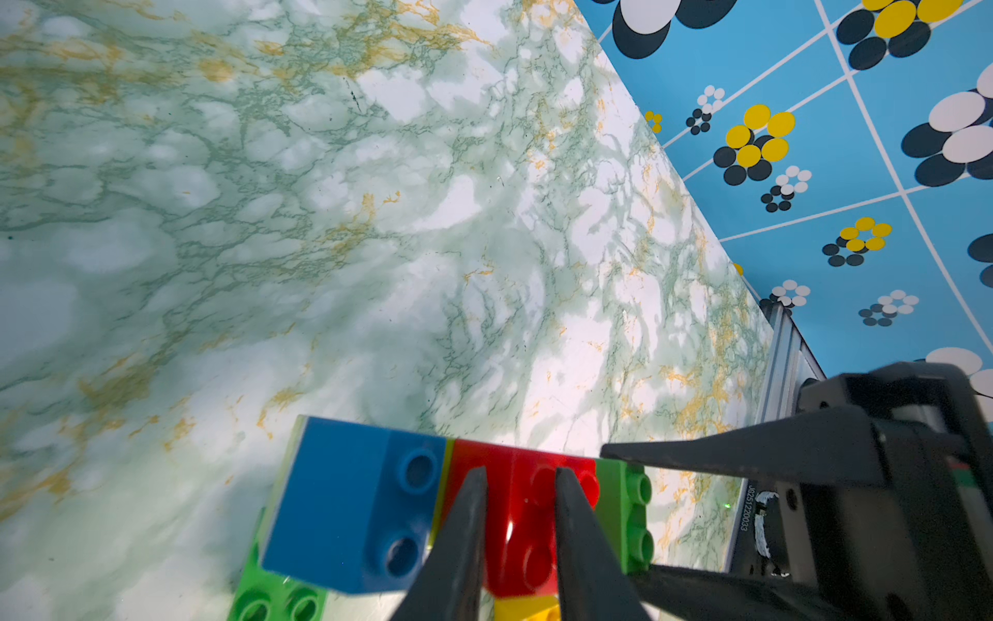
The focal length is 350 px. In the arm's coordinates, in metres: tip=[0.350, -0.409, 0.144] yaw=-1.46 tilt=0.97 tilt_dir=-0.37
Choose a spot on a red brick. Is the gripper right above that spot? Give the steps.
Red brick: pixel (524, 516)
Spot straight below the gripper: (512, 488)
Gap right in the image ≈ 0.001 m
Gap up in the image ≈ -0.006 m
Image right, in the arm's axes = (cos(yaw), sin(yaw)) = (cos(-1.46), sin(-1.46)) = (0.111, -0.994)
Image up, in the arm's axes = (-sin(yaw), cos(yaw)) = (0.994, 0.111)
Move = gap right × image right + gap up × image up = 0.001 × (0.111, -0.994) + (-0.006) × (0.994, 0.111) = (-0.006, -0.002) m
Target = tip + move = (0.350, -0.409) + (-0.006, -0.002) = (0.344, -0.411) m
Distance to move = √((-0.006)² + (-0.002)²) = 0.006 m
Lined up (within 0.02 m)? 0.006 < 0.02, so yes
